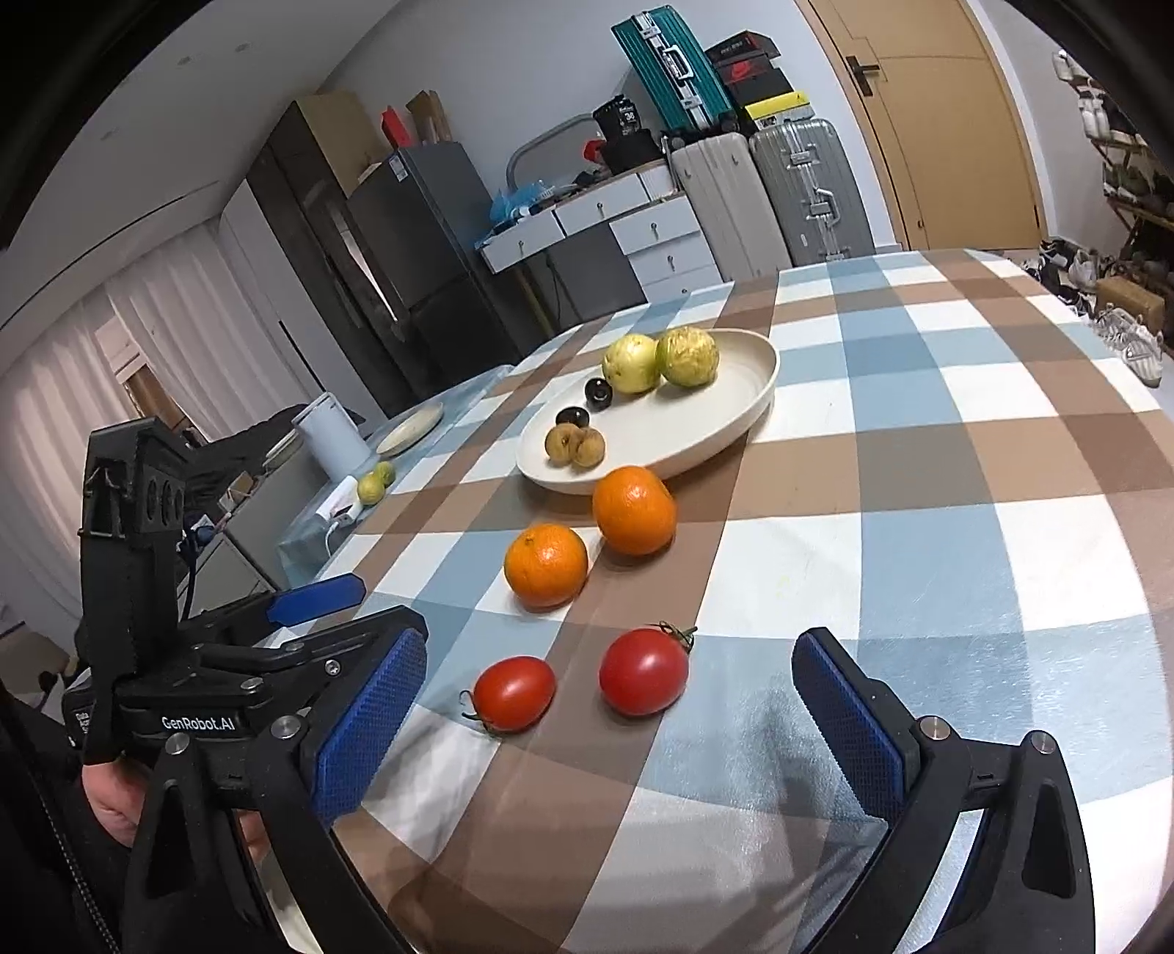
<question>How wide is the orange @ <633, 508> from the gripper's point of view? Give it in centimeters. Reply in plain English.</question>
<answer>To grasp the orange @ <633, 508>, the gripper must open about 3.6 centimeters.</answer>
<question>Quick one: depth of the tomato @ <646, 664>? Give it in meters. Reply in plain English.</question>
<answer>In this image, the depth of the tomato @ <646, 664> is roughly 0.144 meters.</answer>
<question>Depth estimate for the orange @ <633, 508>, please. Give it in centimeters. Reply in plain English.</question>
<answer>The estimated depth of the orange @ <633, 508> from the camera is 20.1 centimeters.</answer>
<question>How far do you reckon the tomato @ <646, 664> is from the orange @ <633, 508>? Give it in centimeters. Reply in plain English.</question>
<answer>The distance separating the tomato @ <646, 664> and the orange @ <633, 508> is roughly 7.8 centimeters.</answer>
